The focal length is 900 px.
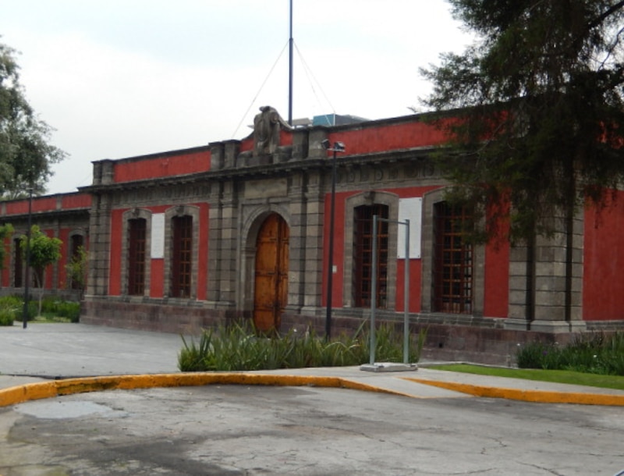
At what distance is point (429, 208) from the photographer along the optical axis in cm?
2225

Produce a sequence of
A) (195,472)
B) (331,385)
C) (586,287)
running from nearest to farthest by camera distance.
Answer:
(195,472)
(331,385)
(586,287)

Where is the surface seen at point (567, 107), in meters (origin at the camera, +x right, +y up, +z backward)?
(4.00, 2.04, -14.16)

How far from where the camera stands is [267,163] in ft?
88.7

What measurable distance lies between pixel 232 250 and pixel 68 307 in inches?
456

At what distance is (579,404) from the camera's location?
12516 millimetres

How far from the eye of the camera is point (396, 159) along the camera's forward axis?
22.8 metres

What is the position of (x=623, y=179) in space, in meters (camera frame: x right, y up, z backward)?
(5.28, 1.00, -15.33)

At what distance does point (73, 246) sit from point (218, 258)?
15.4 metres

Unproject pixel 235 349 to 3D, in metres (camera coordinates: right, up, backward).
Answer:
(-1.30, -1.90, -15.33)

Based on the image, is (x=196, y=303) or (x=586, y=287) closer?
(x=586, y=287)

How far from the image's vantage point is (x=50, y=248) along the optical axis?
122 feet

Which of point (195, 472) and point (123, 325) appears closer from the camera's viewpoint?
point (195, 472)

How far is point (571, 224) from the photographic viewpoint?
1978cm

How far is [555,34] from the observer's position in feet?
46.1

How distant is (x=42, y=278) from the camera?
4359cm

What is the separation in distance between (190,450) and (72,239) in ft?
116

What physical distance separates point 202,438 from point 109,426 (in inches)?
44.4

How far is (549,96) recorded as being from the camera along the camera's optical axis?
14.5 m

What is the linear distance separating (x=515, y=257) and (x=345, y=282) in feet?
18.3

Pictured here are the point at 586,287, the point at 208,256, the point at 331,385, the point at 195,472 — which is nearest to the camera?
the point at 195,472

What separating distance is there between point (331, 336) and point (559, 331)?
6.64m

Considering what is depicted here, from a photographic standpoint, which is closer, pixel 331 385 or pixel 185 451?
pixel 185 451
